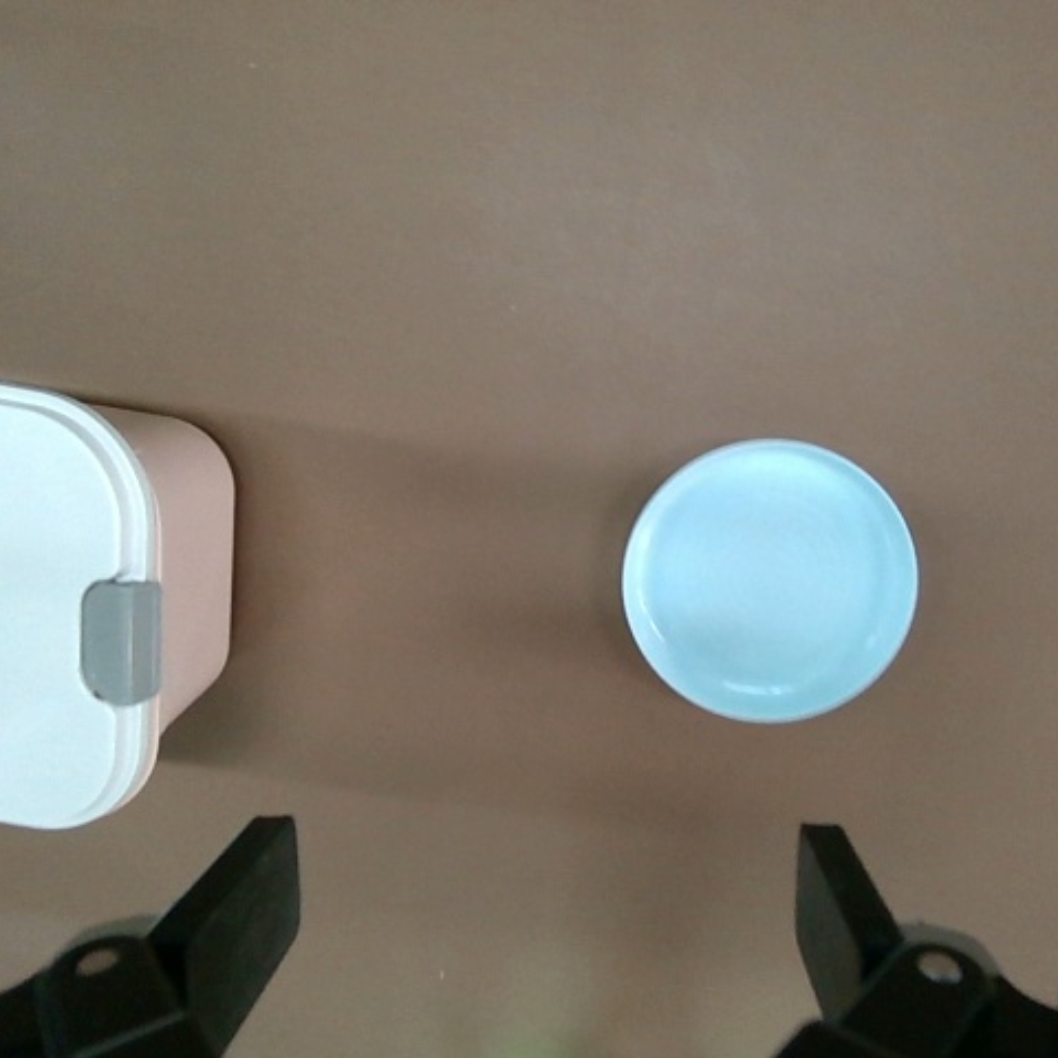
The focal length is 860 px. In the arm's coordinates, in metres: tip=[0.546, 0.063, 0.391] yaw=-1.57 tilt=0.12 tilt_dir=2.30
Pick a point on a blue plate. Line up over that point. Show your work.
Blue plate: at (770, 574)
Where the gripper would land: (643, 508)
Error right in the image ≈ 0.081 m
Error up in the image ≈ -0.045 m
Image right, in the arm's axes = (cos(yaw), sin(yaw)) = (cos(-1.57), sin(-1.57)) = (0.001, -1.000)
Image up, in the arm's axes = (-sin(yaw), cos(yaw)) = (1.000, 0.001)
Move = error right × image right + error up × image up = 0.081 × (0.001, -1.000) + (-0.045) × (1.000, 0.001) = (-0.045, -0.081) m
Target = tip + move = (0.546, 0.063) + (-0.045, -0.081) = (0.501, -0.018) m
Distance to move = √((-0.045)² + (-0.081)²) = 0.093 m
Already lined up (within 0.02 m)? 0.093 ≥ 0.02, so no
